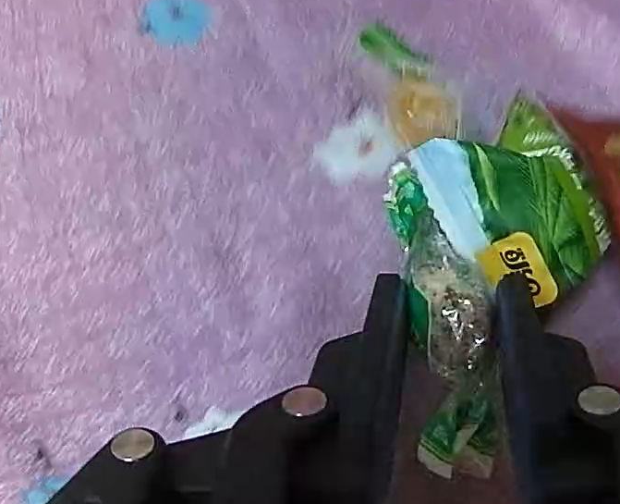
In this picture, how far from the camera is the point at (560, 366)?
8.6 cm
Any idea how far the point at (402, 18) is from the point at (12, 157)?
14.3 cm
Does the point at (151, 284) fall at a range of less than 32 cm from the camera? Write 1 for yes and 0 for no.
1
